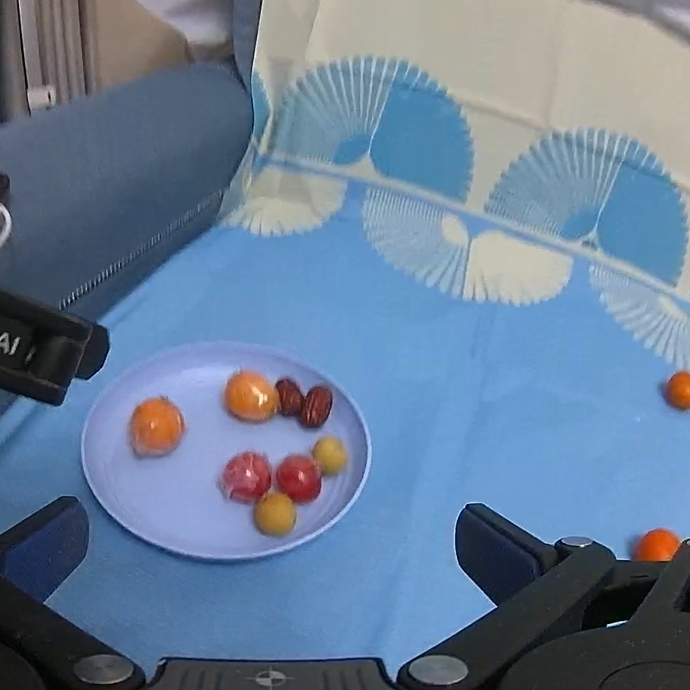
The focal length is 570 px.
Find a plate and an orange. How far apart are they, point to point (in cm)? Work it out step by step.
Plate: at (169, 501), depth ≈ 37.2 cm
Orange: at (156, 423), depth ≈ 38.8 cm
Gap across the image ≈ 5.3 cm
Depth gap = 38.8 − 37.2 = 1.6 cm
Total distance = √(gap across the image² + depth gap²) = √(5.3² + 1.6²) = 5.5 cm
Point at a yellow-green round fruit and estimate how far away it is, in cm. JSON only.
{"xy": [275, 515], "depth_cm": 34.9}
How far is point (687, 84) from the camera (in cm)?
49.1
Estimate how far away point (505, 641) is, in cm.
6.2
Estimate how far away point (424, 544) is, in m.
0.358
